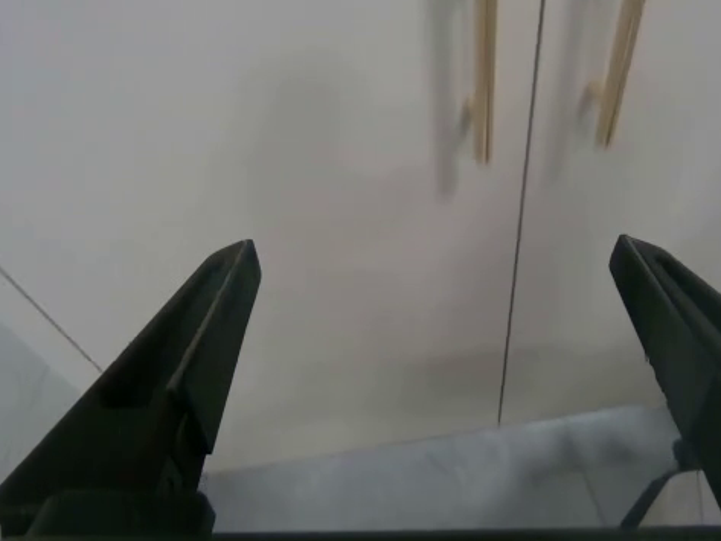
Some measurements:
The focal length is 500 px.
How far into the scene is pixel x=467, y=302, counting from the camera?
14.1 inches

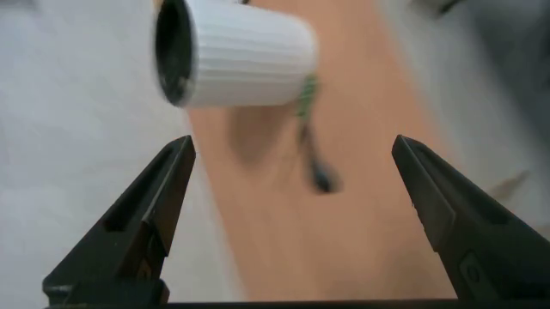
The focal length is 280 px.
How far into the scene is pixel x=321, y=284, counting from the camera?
17.3 inches

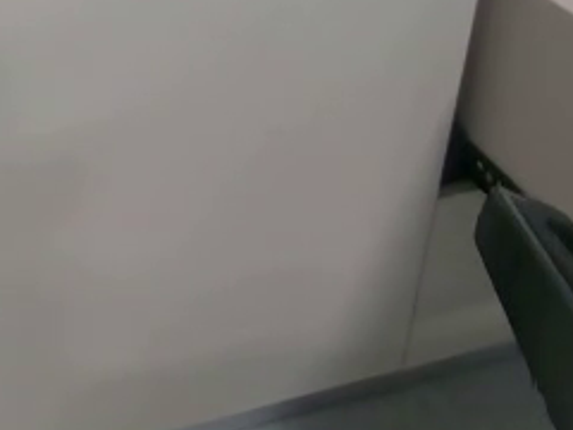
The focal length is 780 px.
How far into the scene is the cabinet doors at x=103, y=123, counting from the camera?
15.6 inches

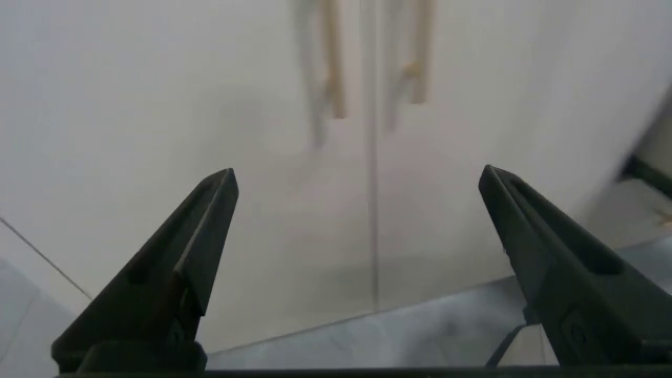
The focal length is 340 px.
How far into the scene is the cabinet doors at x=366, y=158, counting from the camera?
12.4 inches

